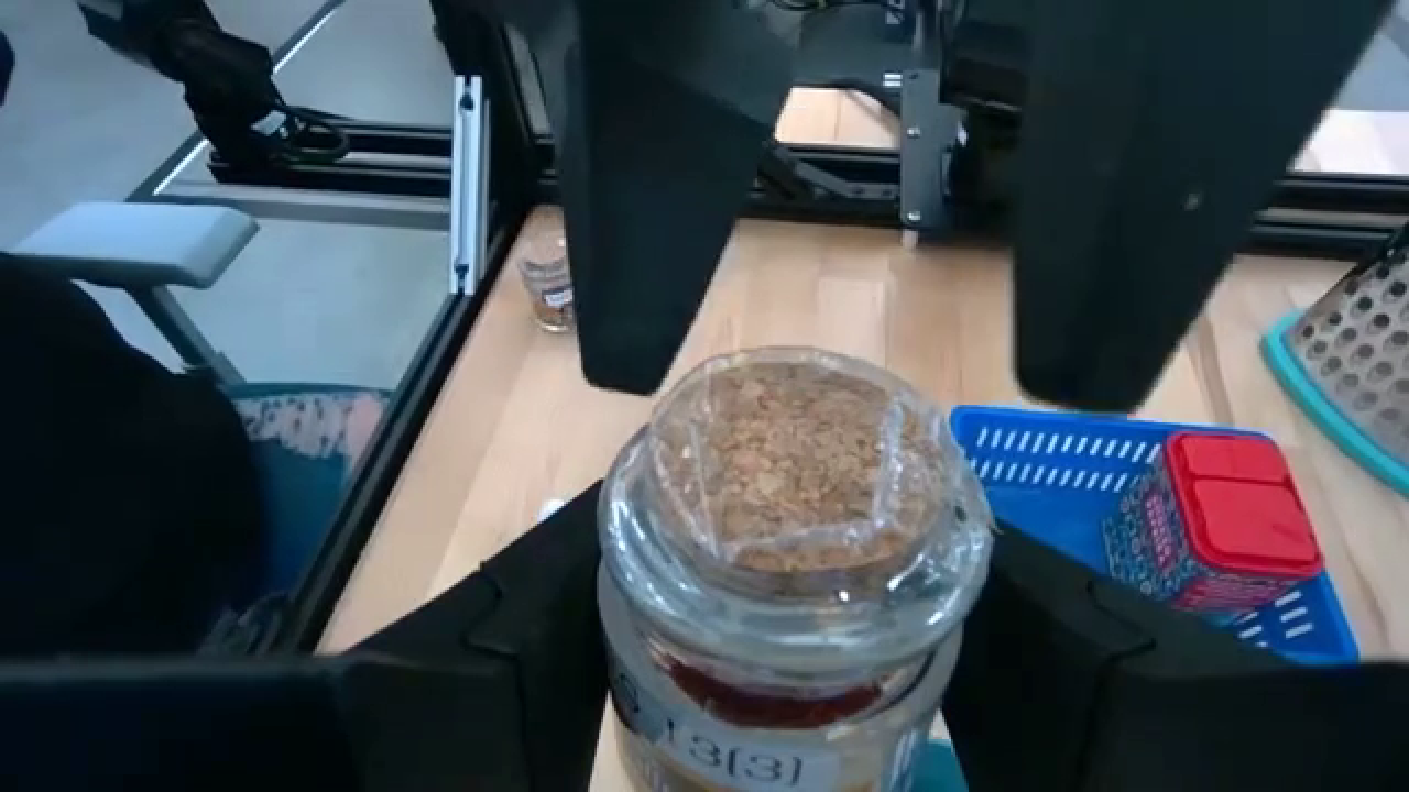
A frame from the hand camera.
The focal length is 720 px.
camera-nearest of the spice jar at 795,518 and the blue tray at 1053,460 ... the spice jar
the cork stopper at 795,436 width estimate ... 2.8 cm
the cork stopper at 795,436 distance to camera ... 7.3 cm
